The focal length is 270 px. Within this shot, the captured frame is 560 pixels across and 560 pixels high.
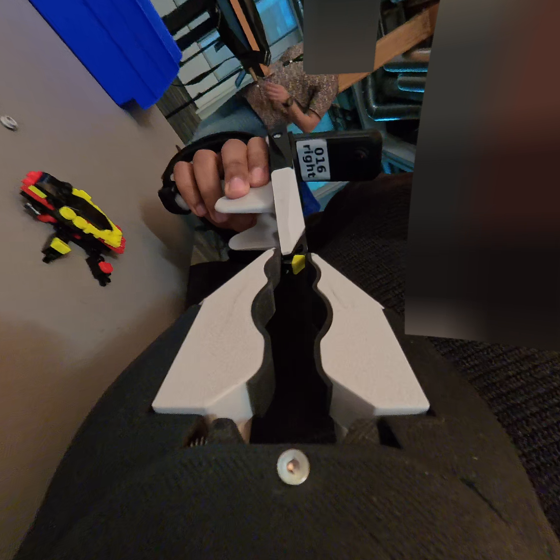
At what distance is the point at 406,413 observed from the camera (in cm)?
6.1

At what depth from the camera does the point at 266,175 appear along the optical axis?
19.9cm

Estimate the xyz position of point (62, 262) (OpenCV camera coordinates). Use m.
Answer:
(-0.135, -0.011, 0.182)

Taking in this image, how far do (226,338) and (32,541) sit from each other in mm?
50

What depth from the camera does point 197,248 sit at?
38.8cm

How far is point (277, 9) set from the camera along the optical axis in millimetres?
4715

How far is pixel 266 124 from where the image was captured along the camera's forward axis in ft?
5.718

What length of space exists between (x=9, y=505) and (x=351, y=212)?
314 millimetres

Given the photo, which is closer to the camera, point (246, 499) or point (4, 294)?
point (246, 499)

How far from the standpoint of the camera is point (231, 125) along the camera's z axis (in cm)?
174.8

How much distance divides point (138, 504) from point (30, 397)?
12.1cm

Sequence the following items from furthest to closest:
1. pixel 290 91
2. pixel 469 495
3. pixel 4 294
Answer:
pixel 290 91, pixel 4 294, pixel 469 495

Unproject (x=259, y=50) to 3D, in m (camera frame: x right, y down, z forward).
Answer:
(-0.096, -1.150, 1.383)

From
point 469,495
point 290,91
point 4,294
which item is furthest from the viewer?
point 290,91

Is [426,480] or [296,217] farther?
[296,217]

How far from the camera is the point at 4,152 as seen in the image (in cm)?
18.7

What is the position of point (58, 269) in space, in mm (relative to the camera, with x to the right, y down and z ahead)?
(-134, -7, 177)

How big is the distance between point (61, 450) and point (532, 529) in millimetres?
168

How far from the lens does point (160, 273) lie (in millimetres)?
273

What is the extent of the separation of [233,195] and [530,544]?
0.195 m

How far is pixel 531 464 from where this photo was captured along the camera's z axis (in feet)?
0.398

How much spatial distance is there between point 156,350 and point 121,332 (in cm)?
13.5
